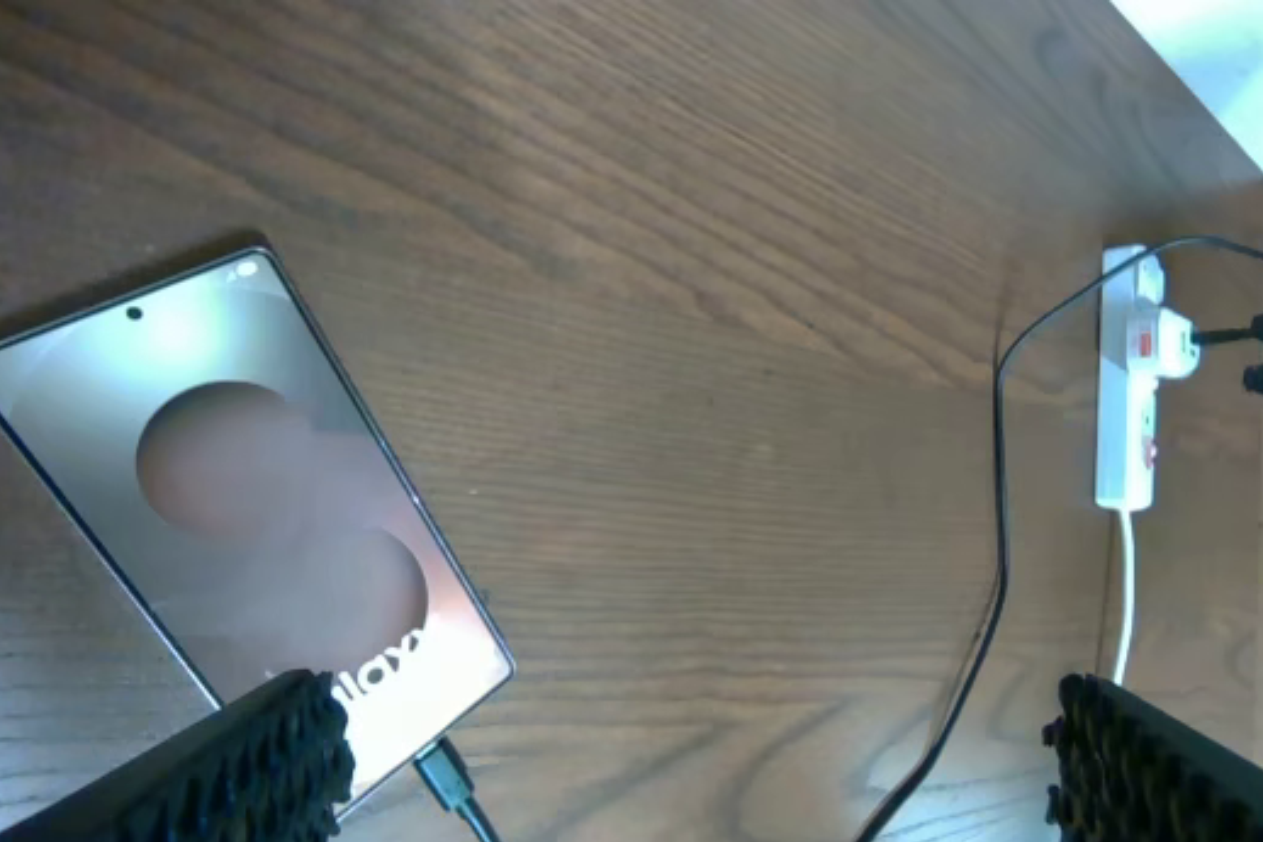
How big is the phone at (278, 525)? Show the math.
Real span ≈ 16.0 cm
Edge pixels: (109, 302), (437, 734)
Span in the image = √((437 − 109)² + (734 − 302)²) = 542 px
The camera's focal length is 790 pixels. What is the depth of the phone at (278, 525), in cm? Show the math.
Depth = focal length × real span / span in the image = 790 × 16.0 / 542 = 23.3 cm
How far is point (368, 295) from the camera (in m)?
0.26
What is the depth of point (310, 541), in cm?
23.7
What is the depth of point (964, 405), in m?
0.50
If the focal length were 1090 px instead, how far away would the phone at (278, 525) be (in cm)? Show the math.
Depth = focal length × real span / span in the image = 1090 × 16.0 / 542 = 32.2 cm
